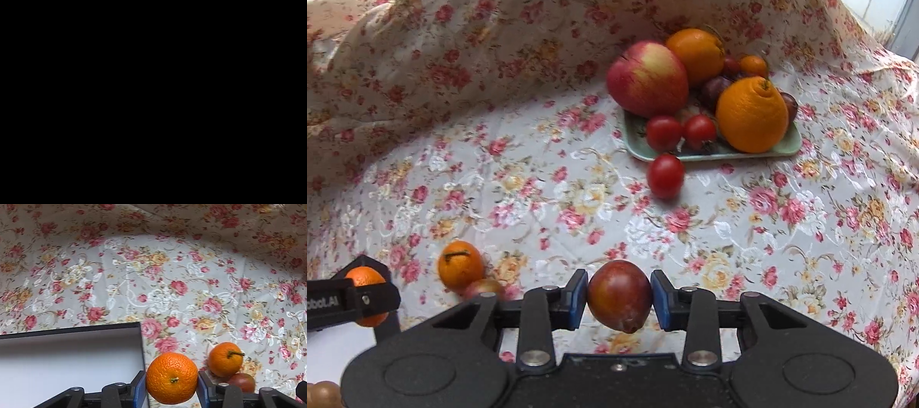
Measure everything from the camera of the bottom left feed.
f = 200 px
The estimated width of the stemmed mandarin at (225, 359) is 4.5 centimeters.
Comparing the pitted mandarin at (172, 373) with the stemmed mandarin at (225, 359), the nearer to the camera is the pitted mandarin.
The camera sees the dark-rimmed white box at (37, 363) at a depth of 22.0 centimeters.
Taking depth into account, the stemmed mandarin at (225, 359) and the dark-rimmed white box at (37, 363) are 24.2 centimeters apart.
